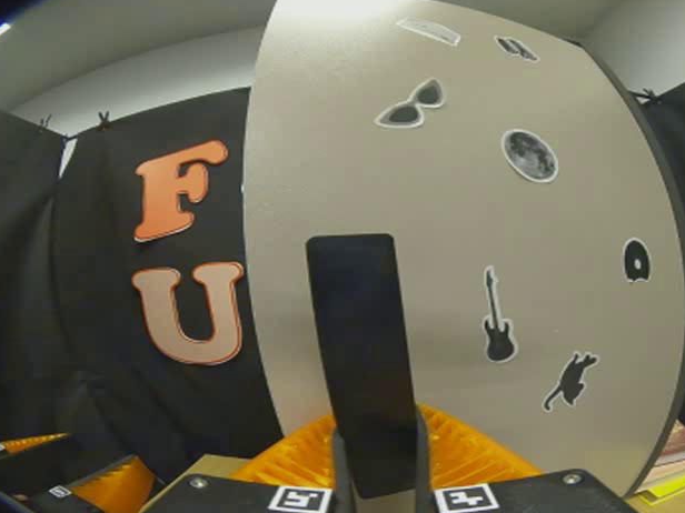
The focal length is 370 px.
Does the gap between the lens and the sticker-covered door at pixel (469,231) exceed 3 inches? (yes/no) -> Yes
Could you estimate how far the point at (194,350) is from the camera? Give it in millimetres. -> ~655 millimetres
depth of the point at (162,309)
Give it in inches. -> ~25.4 inches
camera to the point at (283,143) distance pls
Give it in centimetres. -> ~15.6 centimetres
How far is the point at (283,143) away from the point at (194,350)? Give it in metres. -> ~0.632 metres
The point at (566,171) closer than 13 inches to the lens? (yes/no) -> Yes
